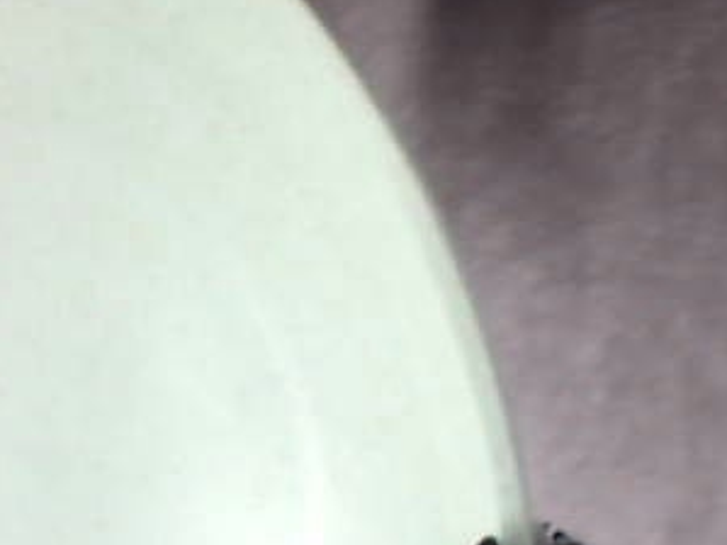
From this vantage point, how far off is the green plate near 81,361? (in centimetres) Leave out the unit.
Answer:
18.5
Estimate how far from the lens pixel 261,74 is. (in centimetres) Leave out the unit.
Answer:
15.2
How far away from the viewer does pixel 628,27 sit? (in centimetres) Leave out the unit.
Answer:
30.7
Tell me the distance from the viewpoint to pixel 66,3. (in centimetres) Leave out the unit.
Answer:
16.8
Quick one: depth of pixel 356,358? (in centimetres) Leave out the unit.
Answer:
15.6
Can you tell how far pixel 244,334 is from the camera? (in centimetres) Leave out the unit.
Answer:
16.9
